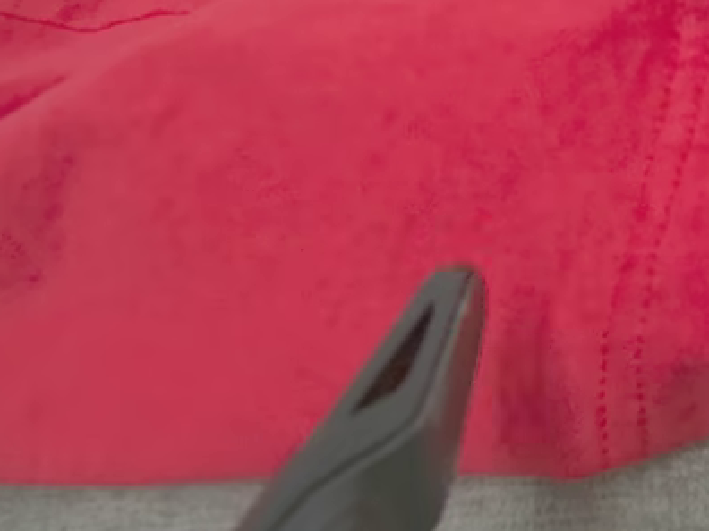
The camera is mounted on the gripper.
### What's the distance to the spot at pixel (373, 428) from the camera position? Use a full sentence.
The camera is separated from the spot at pixel (373, 428) by 86 millimeters.

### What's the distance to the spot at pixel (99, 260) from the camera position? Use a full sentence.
The camera is separated from the spot at pixel (99, 260) by 154 millimeters.

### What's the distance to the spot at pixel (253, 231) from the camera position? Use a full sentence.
The camera is separated from the spot at pixel (253, 231) by 138 millimeters.

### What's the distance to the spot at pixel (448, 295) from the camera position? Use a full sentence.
The camera is separated from the spot at pixel (448, 295) by 100 millimeters.

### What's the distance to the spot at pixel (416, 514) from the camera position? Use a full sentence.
The camera is separated from the spot at pixel (416, 514) by 88 millimeters.

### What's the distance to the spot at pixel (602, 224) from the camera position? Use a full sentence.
The camera is separated from the spot at pixel (602, 224) by 108 millimeters.

